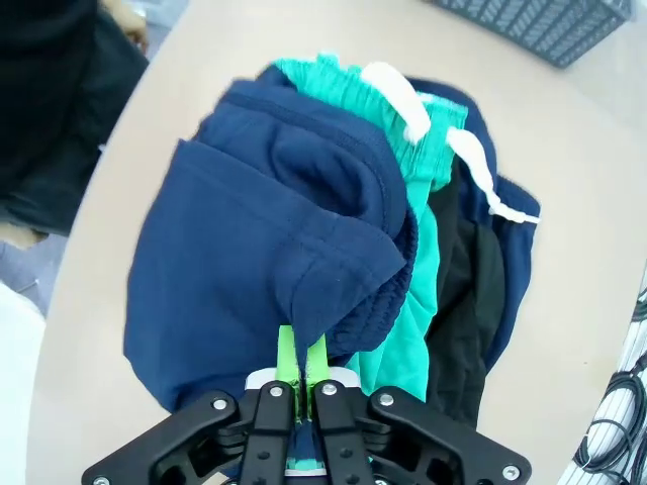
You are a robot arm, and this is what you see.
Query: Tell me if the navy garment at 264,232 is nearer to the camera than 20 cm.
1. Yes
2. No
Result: 1.
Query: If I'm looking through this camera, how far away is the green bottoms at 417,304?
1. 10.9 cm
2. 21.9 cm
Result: 2.
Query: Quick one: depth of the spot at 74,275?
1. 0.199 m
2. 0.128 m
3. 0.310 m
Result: 3.
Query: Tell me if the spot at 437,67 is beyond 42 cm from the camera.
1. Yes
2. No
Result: 2.
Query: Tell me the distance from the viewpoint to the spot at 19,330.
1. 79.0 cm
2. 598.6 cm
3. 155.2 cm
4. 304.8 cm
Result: 1.
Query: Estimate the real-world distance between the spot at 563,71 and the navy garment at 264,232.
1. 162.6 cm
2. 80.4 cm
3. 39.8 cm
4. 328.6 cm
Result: 3.
